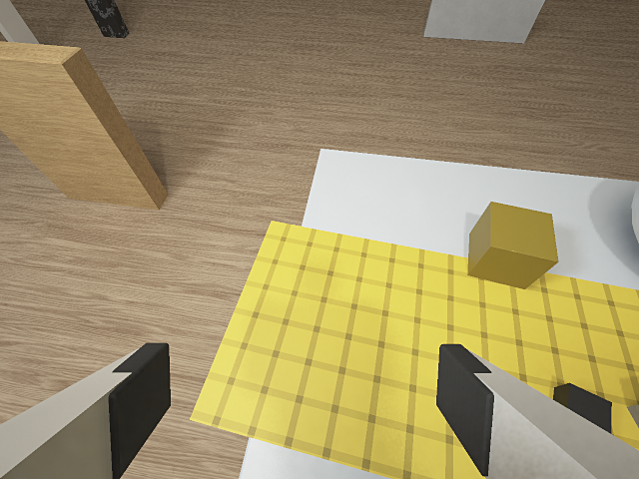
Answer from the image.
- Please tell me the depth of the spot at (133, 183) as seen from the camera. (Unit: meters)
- 1.152 m
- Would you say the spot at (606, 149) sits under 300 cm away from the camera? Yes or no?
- Yes
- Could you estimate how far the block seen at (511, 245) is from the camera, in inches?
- 11.3 in
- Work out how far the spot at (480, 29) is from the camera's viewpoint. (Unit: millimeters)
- 2017 mm
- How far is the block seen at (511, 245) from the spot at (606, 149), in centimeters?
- 170.1 cm
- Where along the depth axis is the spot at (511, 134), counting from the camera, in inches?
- 60.1 in
